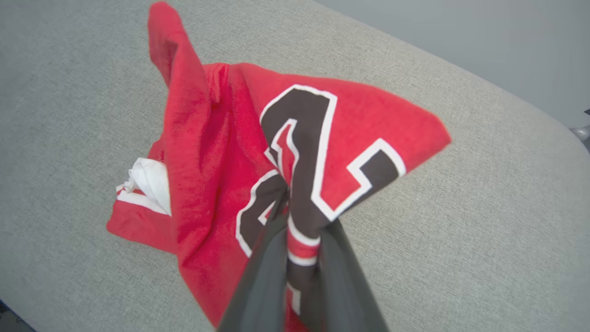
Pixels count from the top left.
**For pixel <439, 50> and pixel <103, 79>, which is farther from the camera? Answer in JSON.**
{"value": "pixel <439, 50>"}

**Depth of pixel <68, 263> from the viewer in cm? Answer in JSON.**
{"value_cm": 19.7}

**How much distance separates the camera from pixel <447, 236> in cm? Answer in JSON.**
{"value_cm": 21.6}

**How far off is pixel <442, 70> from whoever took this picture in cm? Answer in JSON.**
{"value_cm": 30.2}

